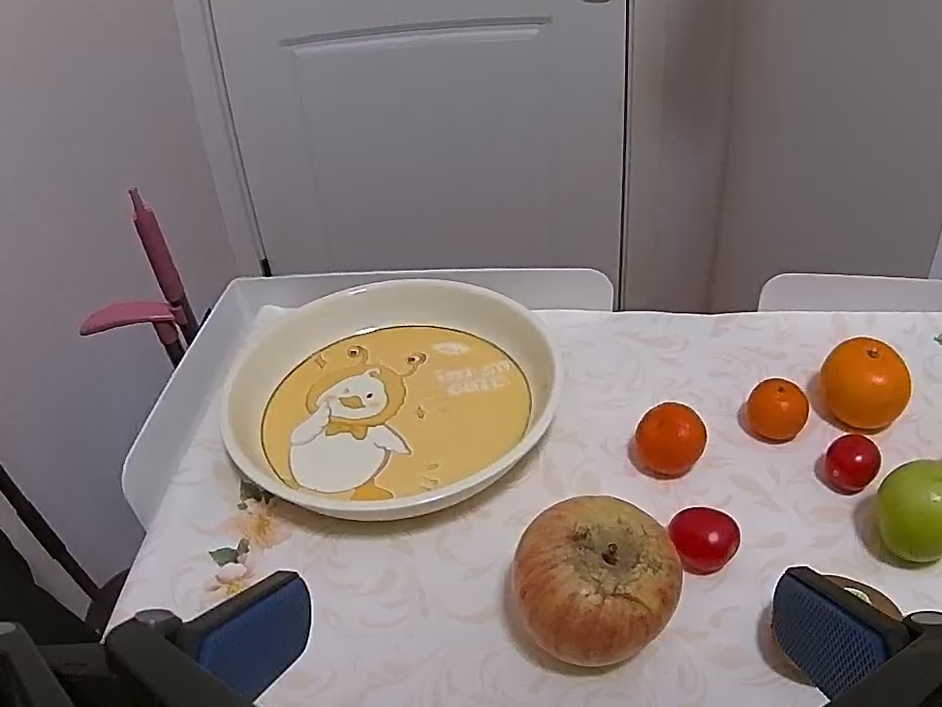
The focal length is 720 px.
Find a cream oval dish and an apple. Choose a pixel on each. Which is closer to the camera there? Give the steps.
Cream oval dish: at (393, 399), depth ≈ 43.2 cm
Apple: at (598, 573), depth ≈ 27.5 cm
Depths: 27.5 < 43.2
Closer: apple
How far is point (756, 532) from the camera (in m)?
0.360
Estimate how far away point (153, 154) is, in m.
1.078
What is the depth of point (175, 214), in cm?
118.3
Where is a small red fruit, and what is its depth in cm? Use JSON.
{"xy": [851, 465], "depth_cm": 36.7}
